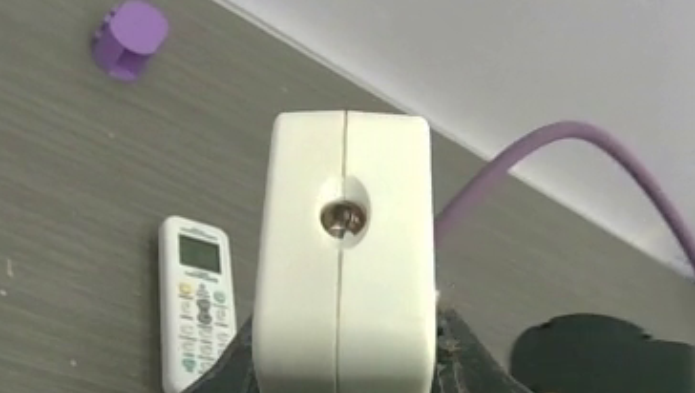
What's the z-distance of point [121, 31] from the camera? Report lengths in m. Tell me briefly. About 0.625 metres.
Distance of the white remote control near [197, 308] from the lens? Report lengths in m. Answer in a sentence. The white remote control near [197, 308] sits about 0.522 metres away.
Which is the more faraway one, point [0, 336] or point [172, 65]? Answer in a sentence. I think point [172, 65].
Need depth of point [552, 357] from the camera. Report lengths in m. Tell me briefly. Depth: 0.276 metres.
How far away from the viewer does point [590, 37] sit? Report lengths in m. Answer in a sentence. The camera is 0.867 metres from point [590, 37].
does the camera sit more than 0.046 metres from point [379, 195]
Return a boolean. true
Can you tell how far point [348, 82] is from the camera? Report lengths in m. Tell me briefly. 0.851 metres from the camera.
Report the point-to-point distance between point [552, 357] and point [348, 82]. Report lengths in m. Tell me briefly. 0.604 metres
